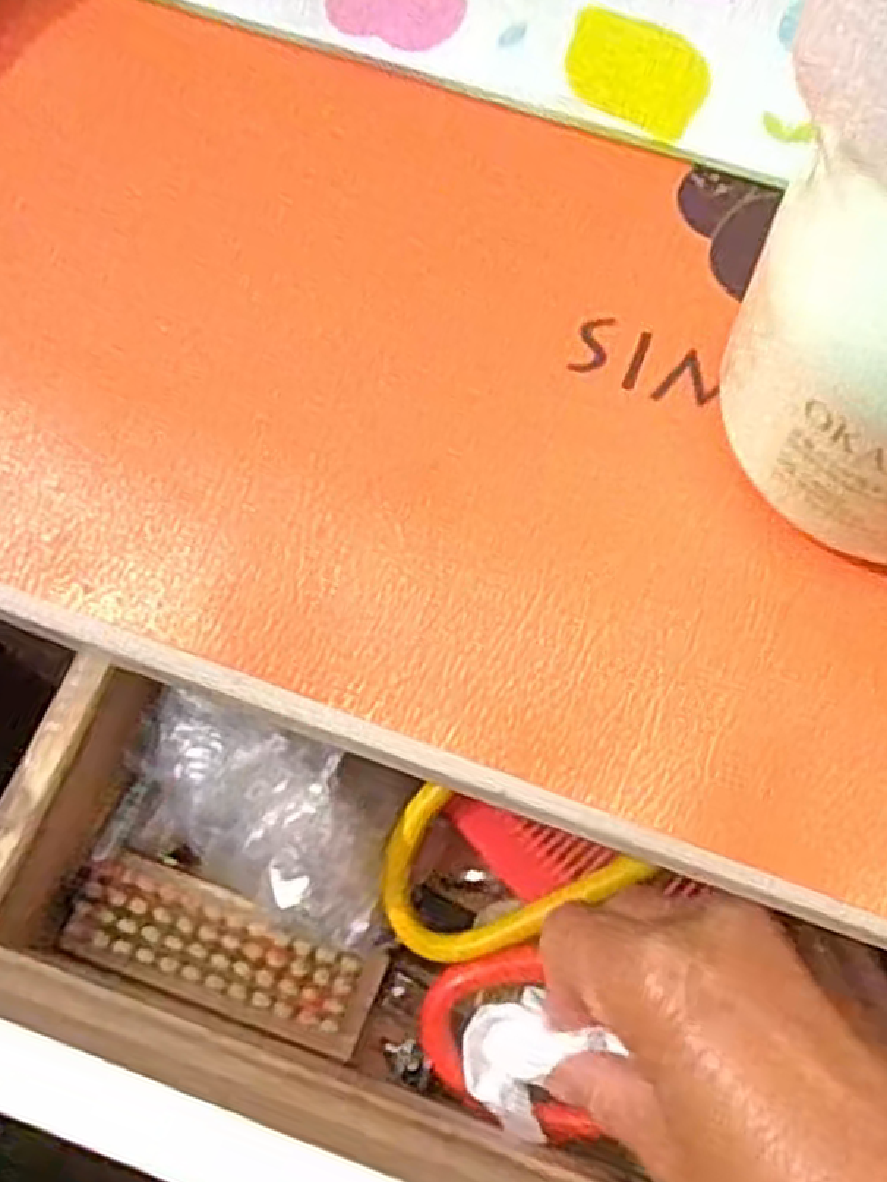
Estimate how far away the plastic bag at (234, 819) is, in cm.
31.5
